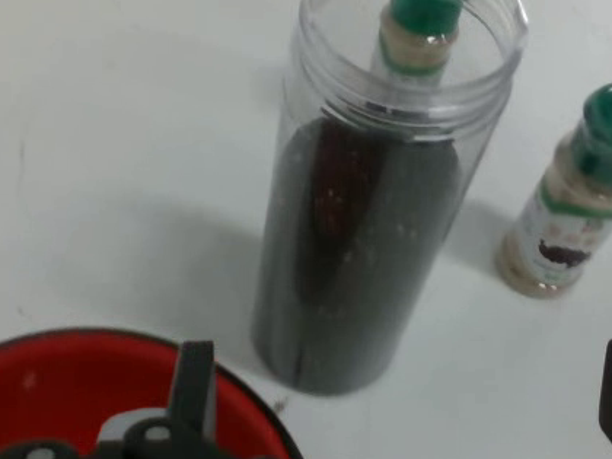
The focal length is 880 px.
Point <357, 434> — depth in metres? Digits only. 0.354
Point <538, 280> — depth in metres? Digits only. 0.392
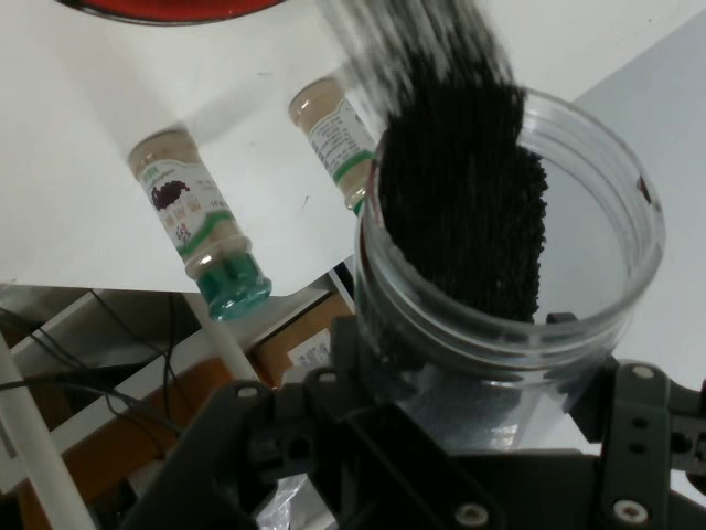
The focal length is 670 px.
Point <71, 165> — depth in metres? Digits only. 0.338
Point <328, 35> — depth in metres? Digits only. 0.365
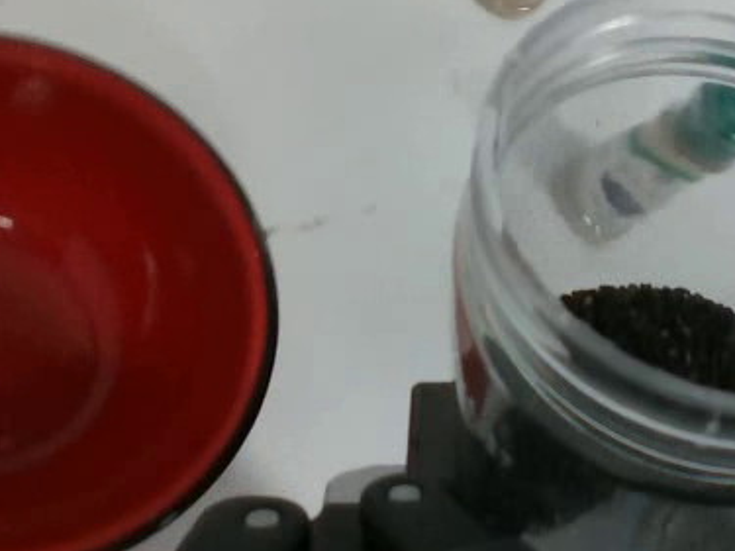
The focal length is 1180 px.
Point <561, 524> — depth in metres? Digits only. 0.155
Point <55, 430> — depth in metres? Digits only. 0.371
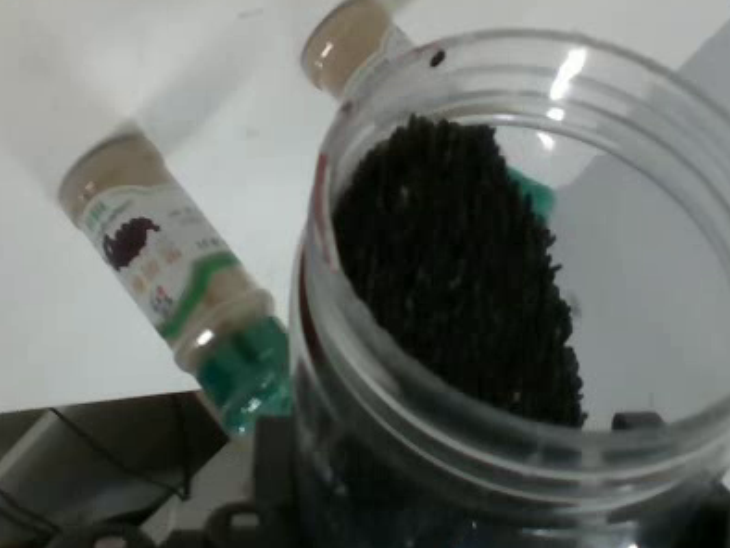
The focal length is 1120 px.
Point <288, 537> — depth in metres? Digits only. 0.136
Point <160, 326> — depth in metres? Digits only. 0.353
